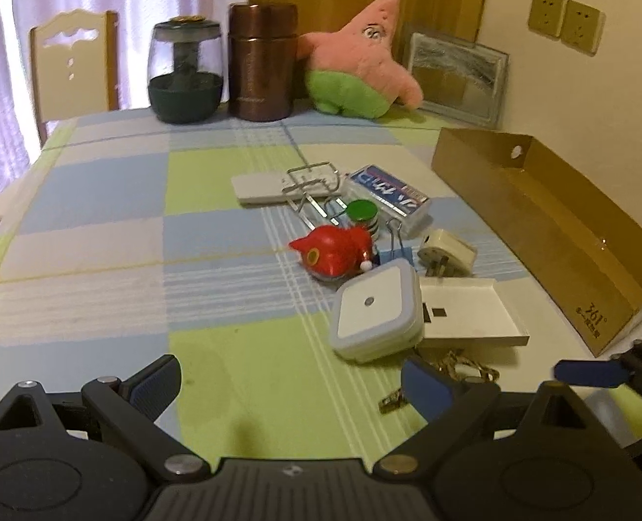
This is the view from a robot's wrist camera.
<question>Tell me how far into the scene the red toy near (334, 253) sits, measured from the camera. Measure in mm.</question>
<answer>About 283 mm from the camera.</answer>
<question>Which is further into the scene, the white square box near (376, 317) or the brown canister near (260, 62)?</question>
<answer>The brown canister is deeper.</answer>
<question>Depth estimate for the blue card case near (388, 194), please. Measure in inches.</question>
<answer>I'd estimate 14.1 in.</answer>
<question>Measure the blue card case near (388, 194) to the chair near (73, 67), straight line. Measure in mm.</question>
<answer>Somewhere around 1135 mm.</answer>
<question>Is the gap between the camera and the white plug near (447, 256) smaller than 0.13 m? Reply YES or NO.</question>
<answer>NO</answer>
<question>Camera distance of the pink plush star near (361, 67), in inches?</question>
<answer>About 20.3 in.</answer>
